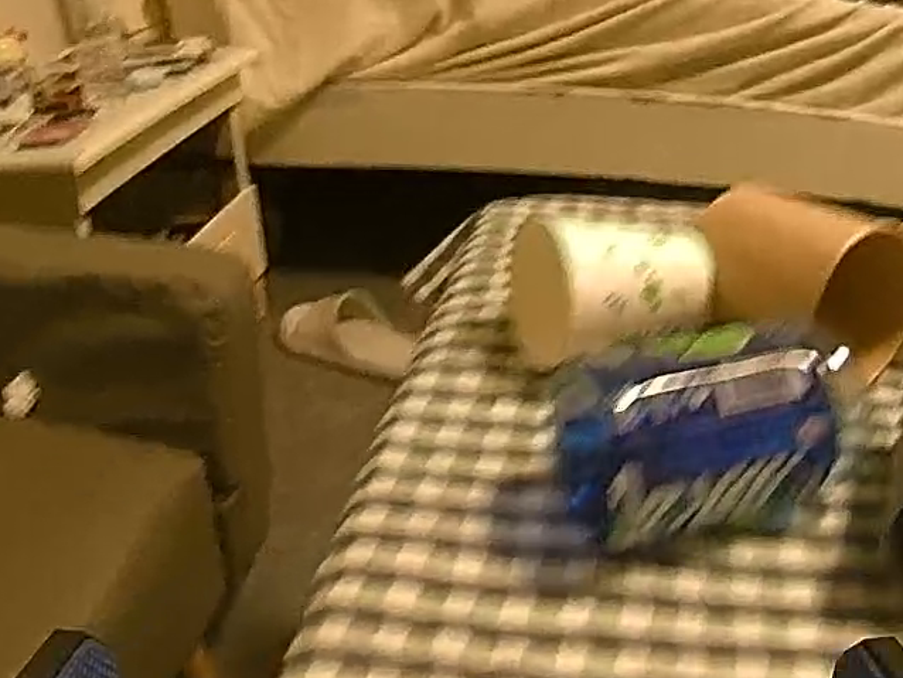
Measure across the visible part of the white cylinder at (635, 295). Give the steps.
Physical span ~ 9.5 cm
Opposite edges: (510, 291), (712, 298)
Span in pixels = sqrt((712 - 510)**2 + (298 - 291)**2) = 202 px
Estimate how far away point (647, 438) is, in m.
0.278
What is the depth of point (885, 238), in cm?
36.6
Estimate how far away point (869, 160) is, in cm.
118.3
